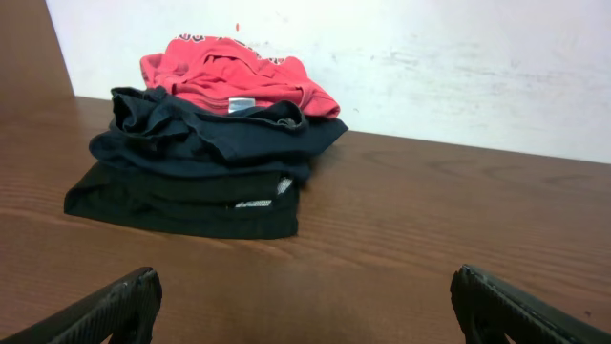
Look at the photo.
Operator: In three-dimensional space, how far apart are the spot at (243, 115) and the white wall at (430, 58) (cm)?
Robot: about 36.4 centimetres
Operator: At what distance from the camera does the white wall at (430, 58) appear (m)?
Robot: about 0.538 metres
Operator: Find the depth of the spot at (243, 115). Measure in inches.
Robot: about 14.0 inches
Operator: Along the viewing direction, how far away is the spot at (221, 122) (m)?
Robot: about 0.346 metres
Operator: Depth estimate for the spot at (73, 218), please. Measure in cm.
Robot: about 34.2 centimetres
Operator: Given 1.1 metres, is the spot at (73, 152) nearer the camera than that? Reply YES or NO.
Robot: YES
